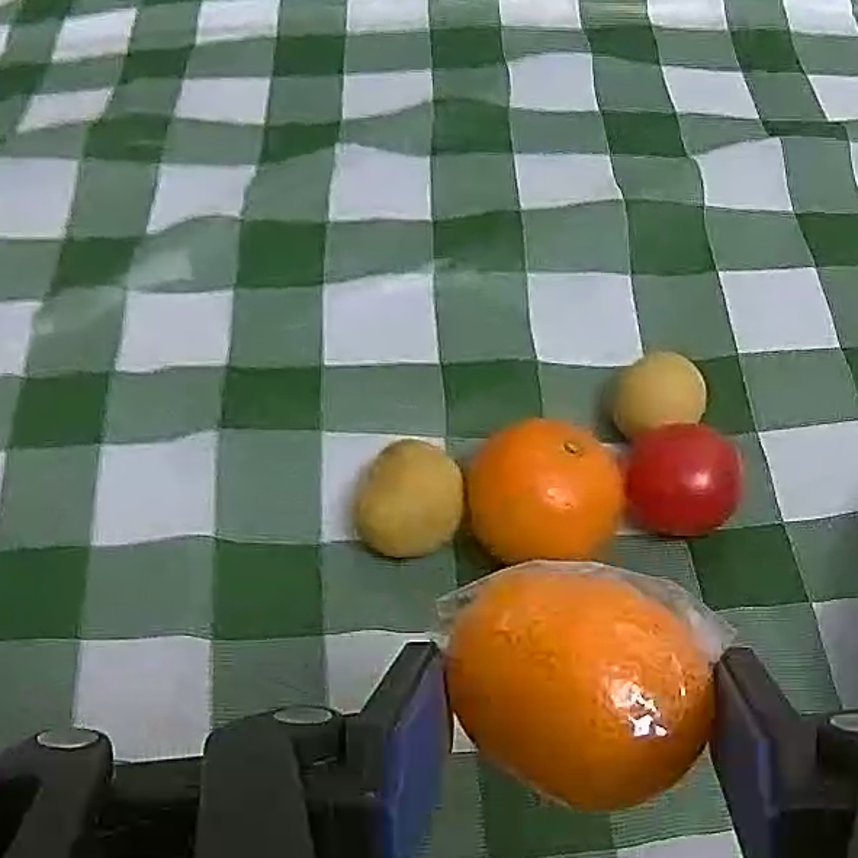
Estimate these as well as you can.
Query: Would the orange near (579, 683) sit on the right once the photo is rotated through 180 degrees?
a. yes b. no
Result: b
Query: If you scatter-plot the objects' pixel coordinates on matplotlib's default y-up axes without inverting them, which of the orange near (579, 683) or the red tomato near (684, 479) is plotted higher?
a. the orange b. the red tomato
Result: a
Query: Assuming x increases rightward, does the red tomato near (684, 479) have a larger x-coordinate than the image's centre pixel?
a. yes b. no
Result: a
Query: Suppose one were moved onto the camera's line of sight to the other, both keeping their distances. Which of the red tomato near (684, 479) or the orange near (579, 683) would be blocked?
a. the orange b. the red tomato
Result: b
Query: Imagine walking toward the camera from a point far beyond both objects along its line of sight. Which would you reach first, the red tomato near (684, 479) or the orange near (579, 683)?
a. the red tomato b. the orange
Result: a
